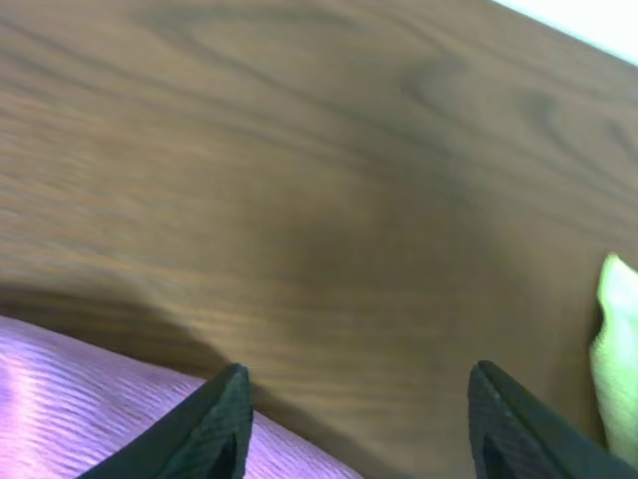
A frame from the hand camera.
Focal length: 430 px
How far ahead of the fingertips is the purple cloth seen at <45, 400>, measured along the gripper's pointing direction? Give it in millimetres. 29mm
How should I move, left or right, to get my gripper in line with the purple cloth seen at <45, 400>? left
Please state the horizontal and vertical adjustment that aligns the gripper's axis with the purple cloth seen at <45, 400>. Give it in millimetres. left 98mm, down 32mm
